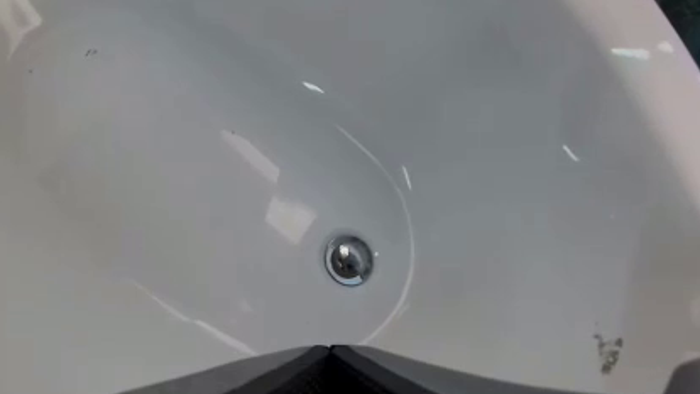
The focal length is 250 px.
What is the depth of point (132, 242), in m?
0.263
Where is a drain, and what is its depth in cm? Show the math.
Location: (349, 257)
Endpoints: (349, 235), (349, 284)
Size in pixels = 284 − 235 = 49 px
Real size ≈ 6.7 cm
Distance = focal length × real size ÷ size in pixels = 250 × 6.7 ÷ 49 = 34.2 cm
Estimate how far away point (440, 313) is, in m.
0.324
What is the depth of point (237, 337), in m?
0.275
